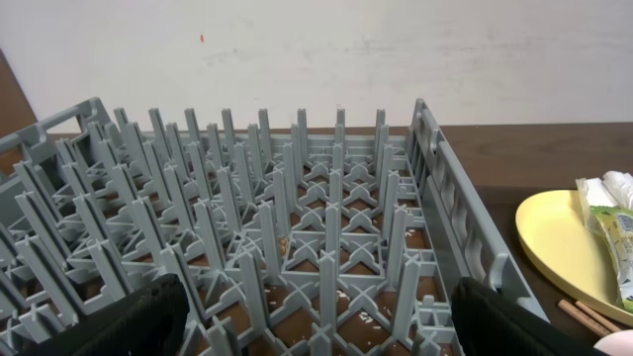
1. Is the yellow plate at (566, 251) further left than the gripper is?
No
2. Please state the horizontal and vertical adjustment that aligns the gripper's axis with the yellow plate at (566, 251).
249 millimetres to the right; 134 millimetres down
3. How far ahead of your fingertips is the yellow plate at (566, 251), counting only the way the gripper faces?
185 millimetres
